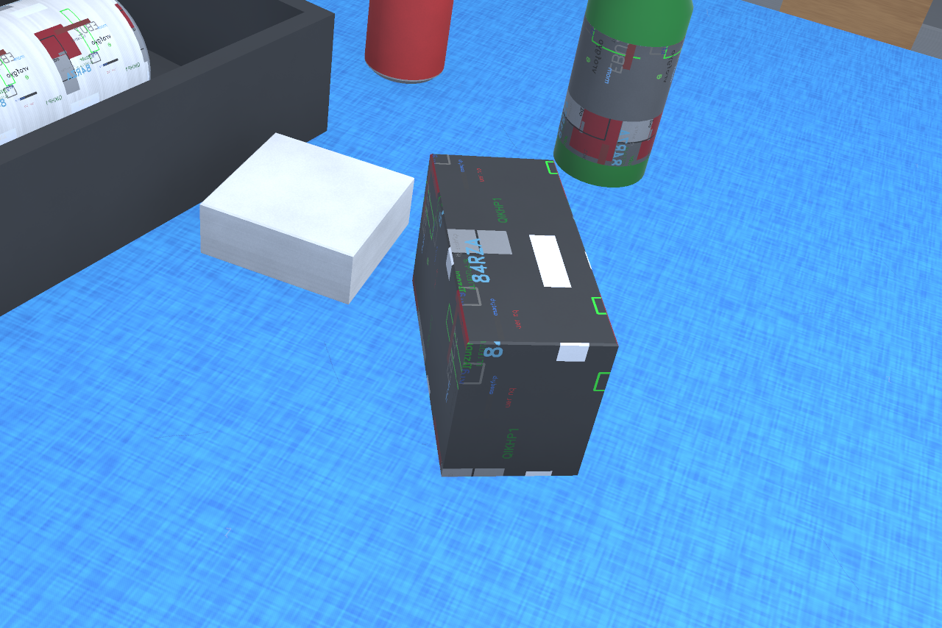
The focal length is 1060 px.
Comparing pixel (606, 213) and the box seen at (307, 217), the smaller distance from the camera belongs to the box seen at (307, 217).
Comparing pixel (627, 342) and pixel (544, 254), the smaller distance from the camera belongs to pixel (544, 254).
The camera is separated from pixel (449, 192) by 46.7 cm.
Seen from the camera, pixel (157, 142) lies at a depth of 51.2 cm.
